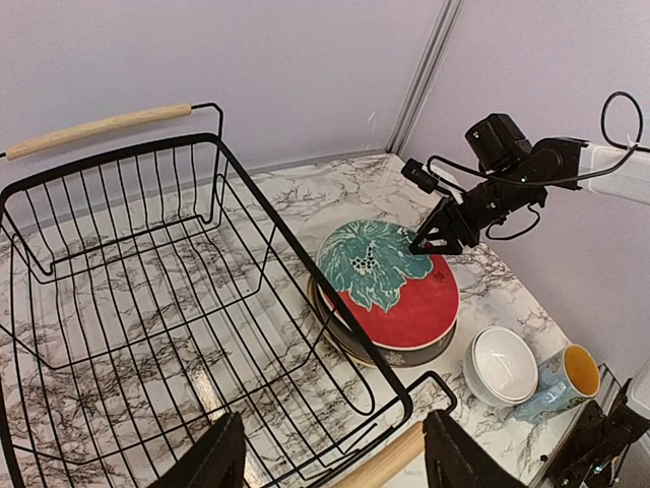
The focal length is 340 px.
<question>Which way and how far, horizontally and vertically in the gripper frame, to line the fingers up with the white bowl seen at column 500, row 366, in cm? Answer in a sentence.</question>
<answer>Move 24.7 cm right and 24.9 cm down.</answer>
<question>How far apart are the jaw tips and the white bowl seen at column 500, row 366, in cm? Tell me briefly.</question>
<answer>About 44.6 cm straight-line.</answer>
